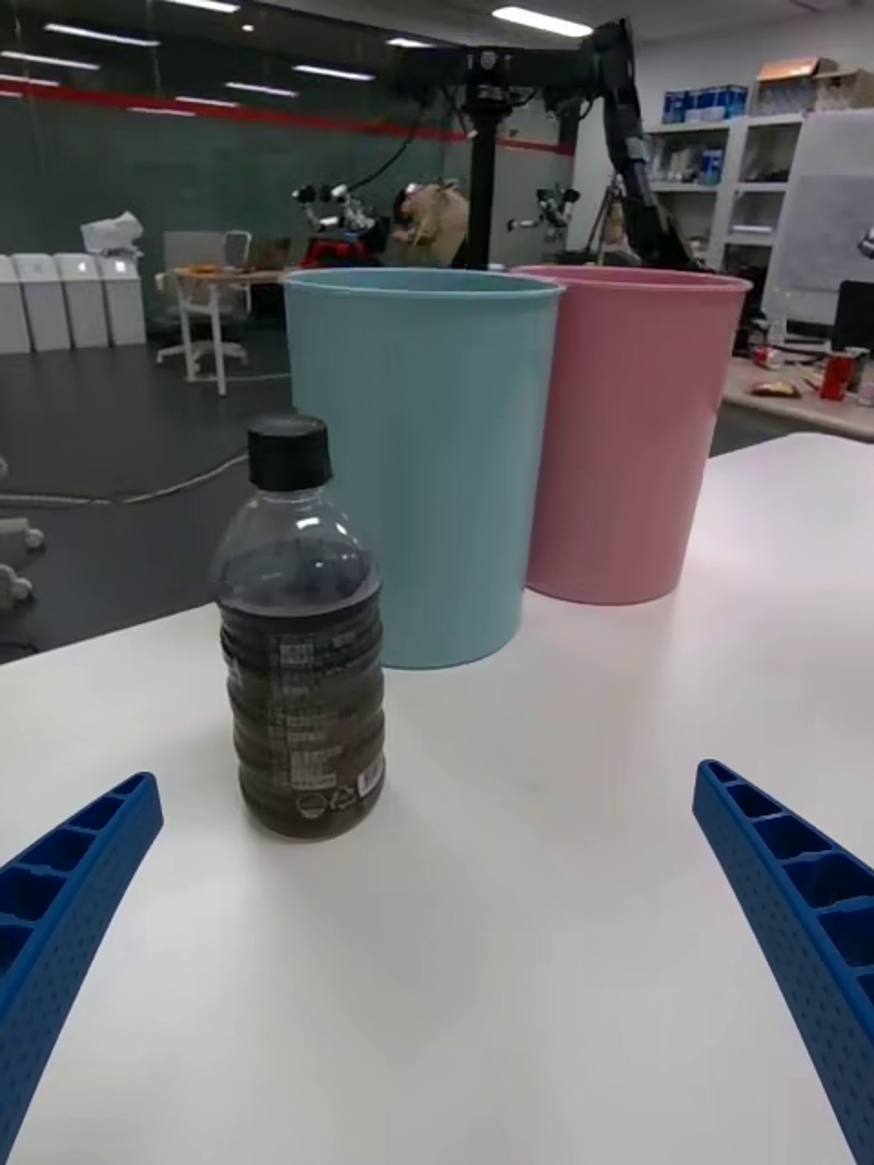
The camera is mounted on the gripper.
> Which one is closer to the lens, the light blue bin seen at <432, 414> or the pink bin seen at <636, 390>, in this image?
The light blue bin
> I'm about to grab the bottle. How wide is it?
About 63 mm
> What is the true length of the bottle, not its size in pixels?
About 184 mm
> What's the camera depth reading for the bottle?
About 271 mm
